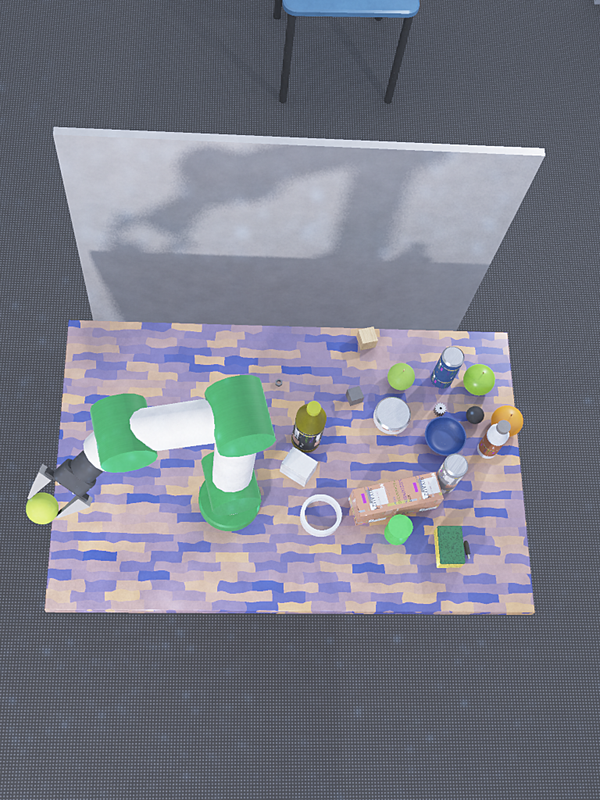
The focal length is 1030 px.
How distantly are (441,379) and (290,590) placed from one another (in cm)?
61.0

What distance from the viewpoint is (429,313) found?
9.982 ft

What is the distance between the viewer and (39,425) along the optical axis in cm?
314.5

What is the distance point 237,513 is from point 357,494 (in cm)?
27.0

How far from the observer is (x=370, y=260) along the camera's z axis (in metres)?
2.754

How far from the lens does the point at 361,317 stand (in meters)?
3.061

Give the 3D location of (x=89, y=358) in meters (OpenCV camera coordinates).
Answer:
(-0.496, -0.097, 2.440)

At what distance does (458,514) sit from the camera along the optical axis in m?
2.371

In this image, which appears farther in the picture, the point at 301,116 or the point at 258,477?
the point at 301,116

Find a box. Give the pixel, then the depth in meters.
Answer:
(395, 498), 2.296 meters

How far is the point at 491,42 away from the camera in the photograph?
12.714 ft

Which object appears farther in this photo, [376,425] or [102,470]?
[376,425]

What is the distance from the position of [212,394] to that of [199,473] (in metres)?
0.553

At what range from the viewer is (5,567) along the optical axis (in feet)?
9.750

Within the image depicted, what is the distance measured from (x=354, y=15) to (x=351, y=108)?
0.447 m

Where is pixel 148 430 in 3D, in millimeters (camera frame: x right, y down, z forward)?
(-273, 54, 1869)

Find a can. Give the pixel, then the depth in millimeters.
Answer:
(391, 416), 2413 millimeters

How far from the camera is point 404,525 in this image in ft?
7.512
